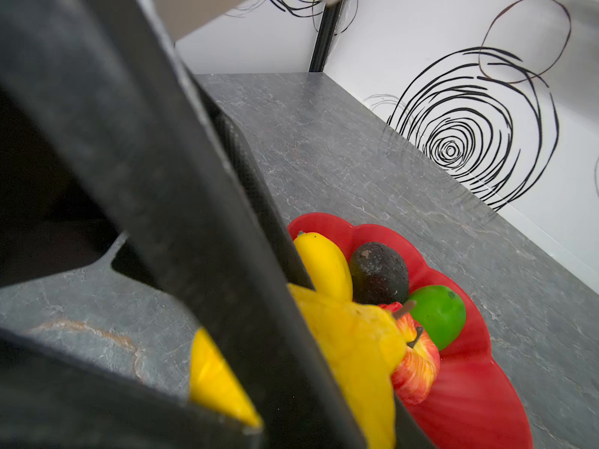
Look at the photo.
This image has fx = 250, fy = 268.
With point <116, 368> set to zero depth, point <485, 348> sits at 4 centimetres.
